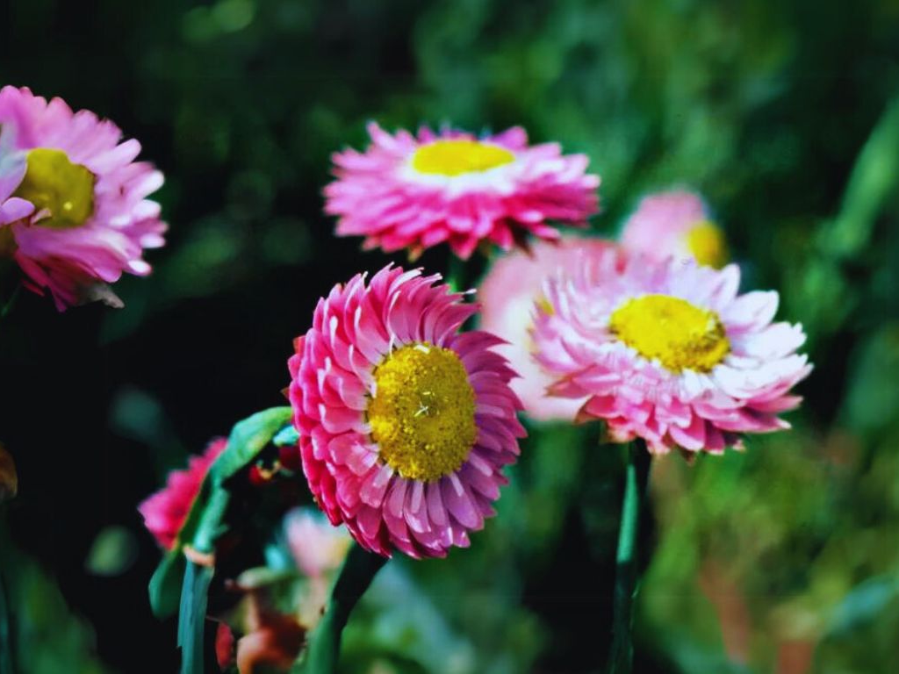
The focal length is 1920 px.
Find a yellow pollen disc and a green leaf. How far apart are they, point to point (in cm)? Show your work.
Yellow pollen disc: at (421, 412), depth ≈ 19.9 cm
Green leaf: at (214, 503), depth ≈ 20.9 cm
Gap in the image plane ≈ 2.5 cm
Depth gap = 20.9 − 19.9 = 1.0 cm
Straight-line distance = √(gap in the image plane² + depth gap²) = √(2.5² + 1.0²) = 2.7 cm
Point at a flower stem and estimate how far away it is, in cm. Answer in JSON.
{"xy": [341, 609], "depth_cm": 21.1}
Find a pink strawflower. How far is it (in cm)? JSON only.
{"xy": [401, 412], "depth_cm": 19.9}
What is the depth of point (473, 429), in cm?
20.4
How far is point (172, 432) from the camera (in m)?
0.25
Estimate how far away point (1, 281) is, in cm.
20.2
